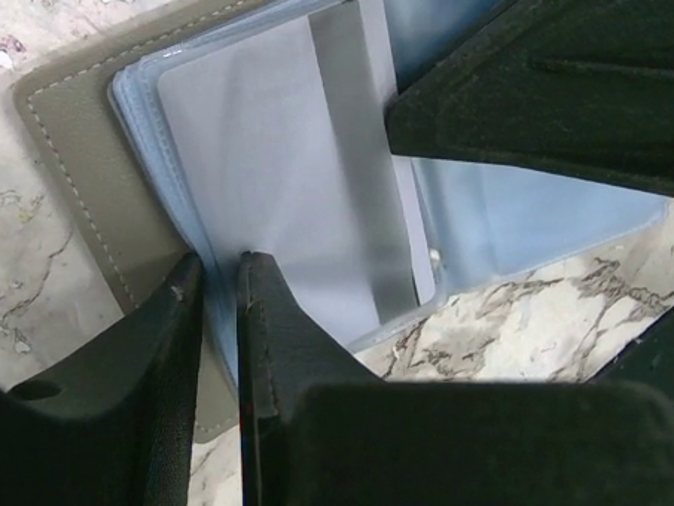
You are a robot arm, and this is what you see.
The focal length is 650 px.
From the fingertips, how far forward (along the gripper axis) is the small grey-taupe bifold card holder located at (66, 149)?
Approximately 13mm
What's the lateral misalignment of the small grey-taupe bifold card holder located at (66, 149) relative to the jaws?
Left: 33mm
